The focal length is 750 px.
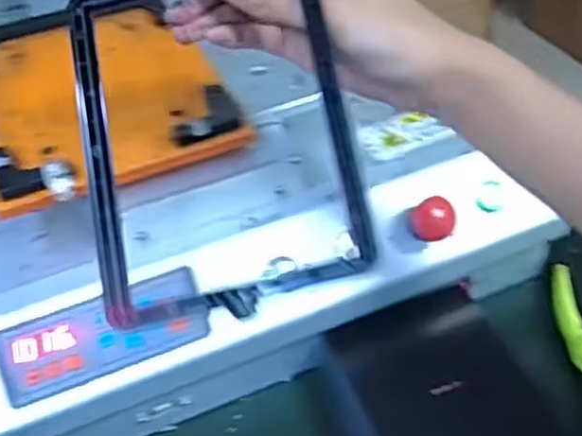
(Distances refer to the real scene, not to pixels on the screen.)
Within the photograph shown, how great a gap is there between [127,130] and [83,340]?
0.408 feet

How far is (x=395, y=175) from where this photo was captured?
49.7cm

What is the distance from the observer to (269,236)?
0.46 meters

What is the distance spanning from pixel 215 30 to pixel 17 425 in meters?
0.24

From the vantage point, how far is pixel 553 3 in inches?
85.30

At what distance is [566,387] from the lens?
1.602 ft

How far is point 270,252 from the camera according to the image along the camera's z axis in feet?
1.50

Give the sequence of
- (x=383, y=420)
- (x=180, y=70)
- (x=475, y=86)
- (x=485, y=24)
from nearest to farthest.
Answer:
(x=475, y=86), (x=383, y=420), (x=180, y=70), (x=485, y=24)

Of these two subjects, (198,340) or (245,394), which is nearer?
(198,340)

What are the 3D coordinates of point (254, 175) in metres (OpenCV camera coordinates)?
(-0.023, -0.027, 0.467)

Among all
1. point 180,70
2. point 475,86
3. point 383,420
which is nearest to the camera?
point 475,86

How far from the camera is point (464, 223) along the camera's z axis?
479 mm

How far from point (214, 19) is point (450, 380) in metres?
0.26

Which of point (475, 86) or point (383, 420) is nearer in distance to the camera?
point (475, 86)

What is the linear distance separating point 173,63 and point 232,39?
0.488 ft

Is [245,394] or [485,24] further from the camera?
[485,24]

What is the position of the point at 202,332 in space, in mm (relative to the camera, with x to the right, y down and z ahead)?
(-52, 68, 449)

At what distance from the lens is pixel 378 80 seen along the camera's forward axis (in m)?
0.36

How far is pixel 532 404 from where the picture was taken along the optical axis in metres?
0.47

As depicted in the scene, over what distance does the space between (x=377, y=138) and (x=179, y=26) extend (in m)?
0.20

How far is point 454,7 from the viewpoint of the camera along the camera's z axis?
1.78 m

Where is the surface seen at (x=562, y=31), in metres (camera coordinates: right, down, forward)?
(0.799, -0.548, 2.194)
